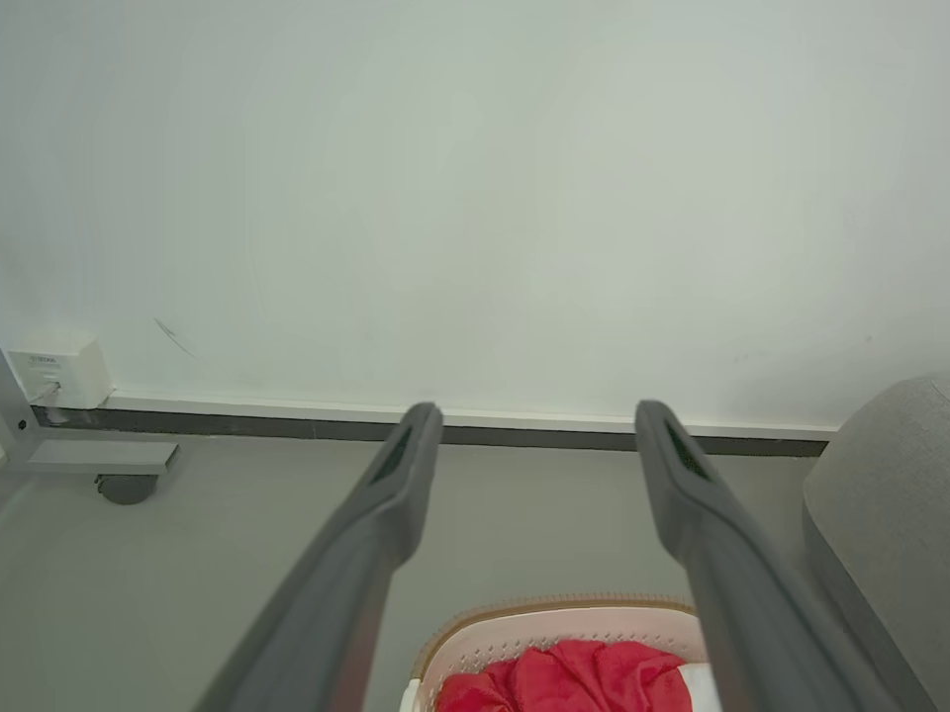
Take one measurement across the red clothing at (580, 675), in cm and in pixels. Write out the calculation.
Physical size ≈ 19.9 cm
Edge pixels: (452, 675), (680, 675)
Size in the image = 680 − 452 = 228 px
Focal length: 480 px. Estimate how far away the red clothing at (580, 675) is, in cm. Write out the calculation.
Depth = focal length × physical size / size in the image = 480 × 19.9 / 228 = 41.9 cm
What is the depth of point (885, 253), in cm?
68.6
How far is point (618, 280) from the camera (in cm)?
67.5
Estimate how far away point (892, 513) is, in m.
0.51
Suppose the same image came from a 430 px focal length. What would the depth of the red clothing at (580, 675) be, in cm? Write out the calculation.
Depth = focal length × physical size / size in the image = 430 × 19.9 / 228 = 37.5 cm
